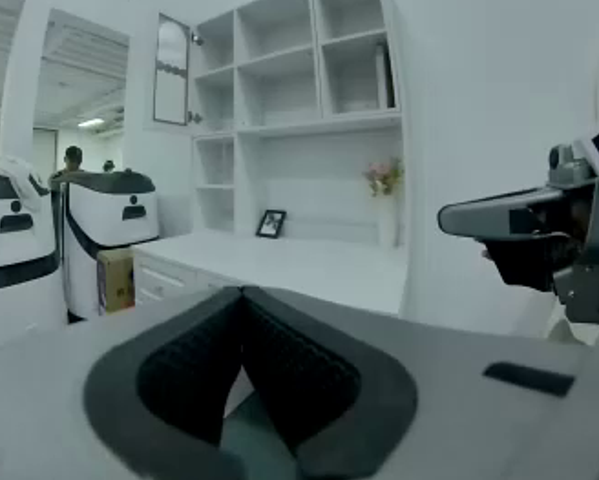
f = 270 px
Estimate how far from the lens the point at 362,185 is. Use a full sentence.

Seen from the camera, the point at 362,185 lies at a depth of 122.0 centimetres.

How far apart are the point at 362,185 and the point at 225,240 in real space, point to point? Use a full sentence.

The actual distance between the point at 362,185 and the point at 225,240 is close to 67.3 centimetres.

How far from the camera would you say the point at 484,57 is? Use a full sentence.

The distance between the lens and the point at 484,57 is 87.9 centimetres.

